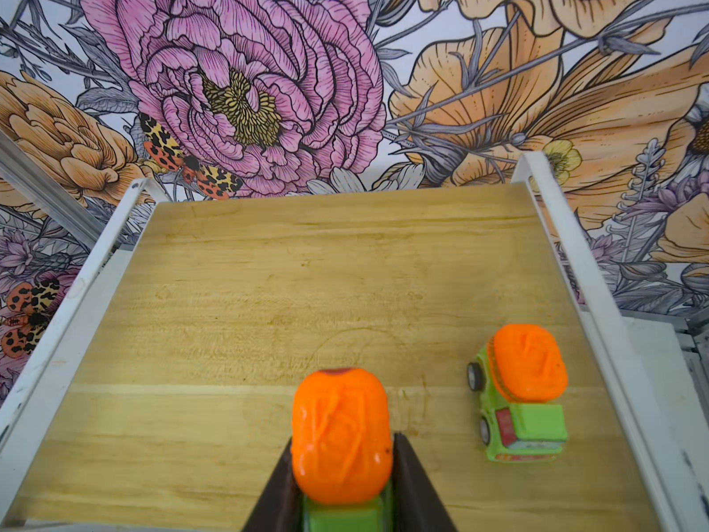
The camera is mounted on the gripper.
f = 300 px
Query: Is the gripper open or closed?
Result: Closed around an object
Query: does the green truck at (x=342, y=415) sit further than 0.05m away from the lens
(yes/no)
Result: yes
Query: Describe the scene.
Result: A gripper holds an orange and green object over a wooden surface with a white frame. A green toy truck with an orange load sits on the right side of the surface. Behind it is a floral pattern with large pink and orange flowers.
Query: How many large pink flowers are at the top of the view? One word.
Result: One
